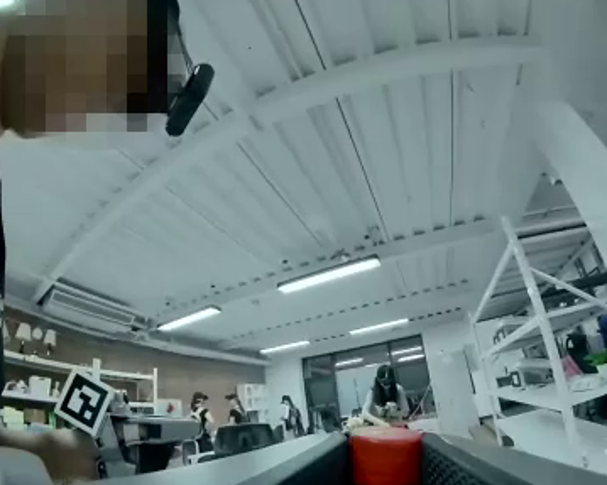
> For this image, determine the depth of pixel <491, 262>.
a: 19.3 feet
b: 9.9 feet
b
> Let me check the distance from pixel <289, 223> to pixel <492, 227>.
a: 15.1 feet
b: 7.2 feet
b
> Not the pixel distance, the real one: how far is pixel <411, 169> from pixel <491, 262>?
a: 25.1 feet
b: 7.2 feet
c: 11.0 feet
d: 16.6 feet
b
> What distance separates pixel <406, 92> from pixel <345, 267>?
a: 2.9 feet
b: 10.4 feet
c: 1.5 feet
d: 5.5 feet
d
